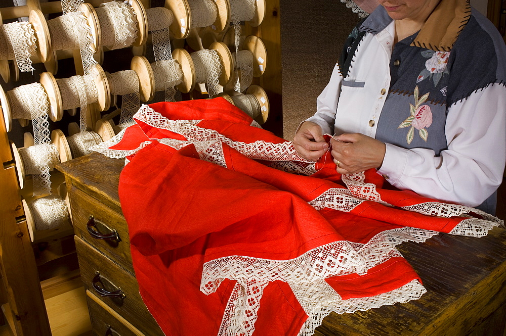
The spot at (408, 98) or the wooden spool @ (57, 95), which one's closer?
The spot at (408, 98)
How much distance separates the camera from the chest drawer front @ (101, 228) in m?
1.54 metres
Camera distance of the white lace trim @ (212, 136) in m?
1.51 metres
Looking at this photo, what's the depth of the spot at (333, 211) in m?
1.29 metres
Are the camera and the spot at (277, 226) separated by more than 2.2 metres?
Nope
